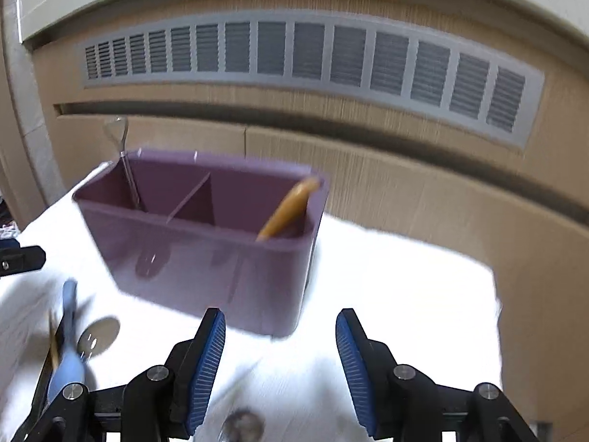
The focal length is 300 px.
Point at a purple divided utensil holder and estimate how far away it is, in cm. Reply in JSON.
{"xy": [204, 248], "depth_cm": 17.7}
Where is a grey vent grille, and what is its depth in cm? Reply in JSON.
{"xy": [306, 59], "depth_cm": 24.5}
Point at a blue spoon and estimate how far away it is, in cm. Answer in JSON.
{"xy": [67, 359], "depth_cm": 18.4}
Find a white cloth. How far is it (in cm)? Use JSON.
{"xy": [378, 296], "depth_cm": 26.1}
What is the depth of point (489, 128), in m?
0.21
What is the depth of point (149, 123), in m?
0.37
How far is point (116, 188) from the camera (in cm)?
23.6
